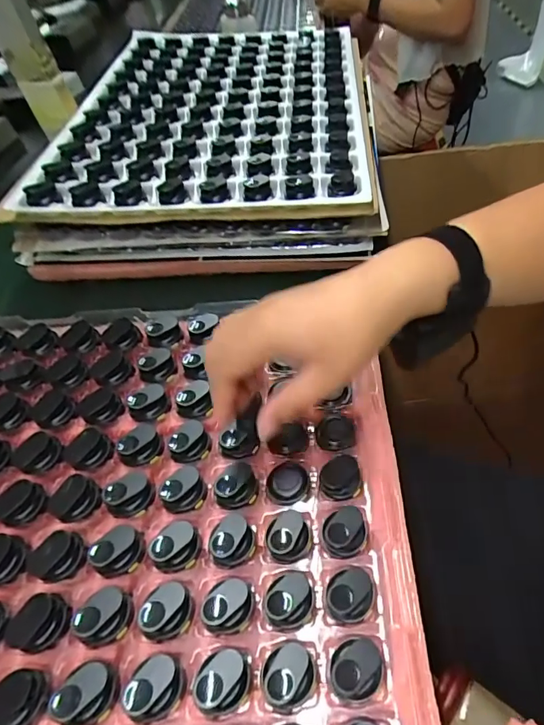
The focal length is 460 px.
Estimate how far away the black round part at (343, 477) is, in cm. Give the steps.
Opposite edges: (340, 454), (340, 500)
Actual size ≈ 3.2 cm
Apparent size = 500 - 454 = 46 px
Depth = focal length * actual size / apparent size = 460 * 3.2 / 46 = 32.0 cm
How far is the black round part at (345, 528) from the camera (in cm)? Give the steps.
Opposite edges: (344, 506), (344, 558)
Actual size ≈ 3.3 cm
Apparent size = 558 - 506 = 52 px
Depth = focal length * actual size / apparent size = 460 * 3.3 / 52 = 29.2 cm
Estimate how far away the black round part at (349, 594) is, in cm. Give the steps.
Opposite edges: (350, 566), (350, 623)
Actual size ≈ 3.4 cm
Apparent size = 623 - 566 = 57 px
Depth = focal length * actual size / apparent size = 460 * 3.4 / 57 = 27.4 cm
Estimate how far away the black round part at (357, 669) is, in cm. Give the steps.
Opposite edges: (357, 637), (357, 701)
Actual size ≈ 3.5 cm
Apparent size = 701 - 637 = 64 px
Depth = focal length * actual size / apparent size = 460 * 3.5 / 64 = 25.2 cm
